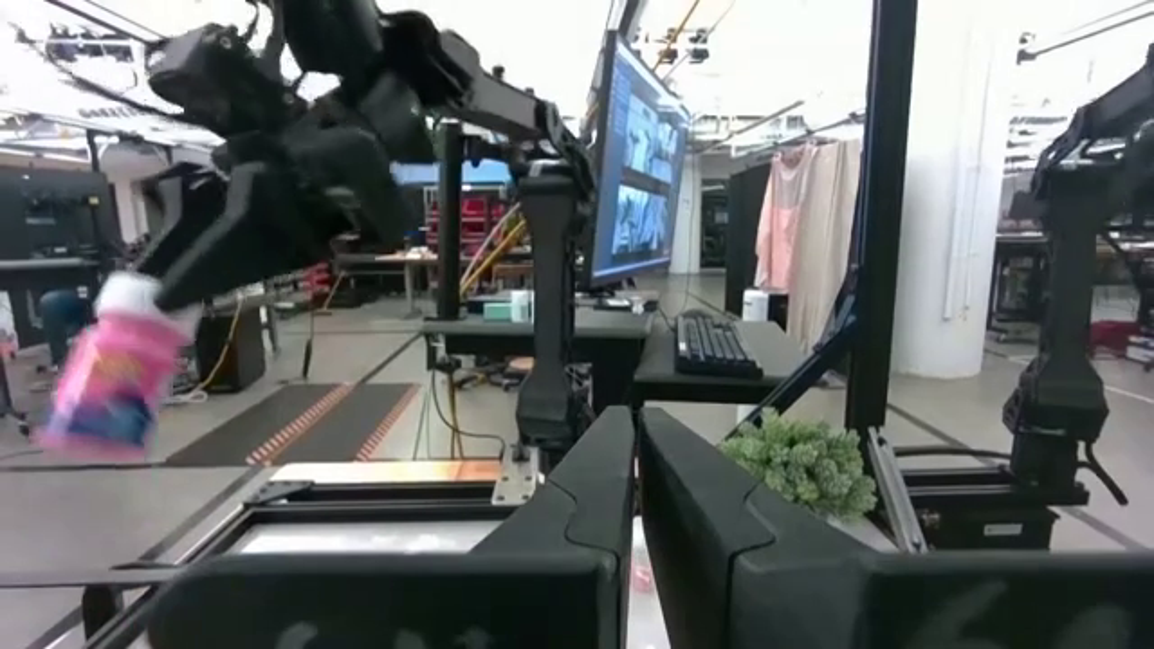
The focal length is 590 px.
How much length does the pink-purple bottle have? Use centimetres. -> 8.1 centimetres.
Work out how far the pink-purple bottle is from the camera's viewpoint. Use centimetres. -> 25.4 centimetres.
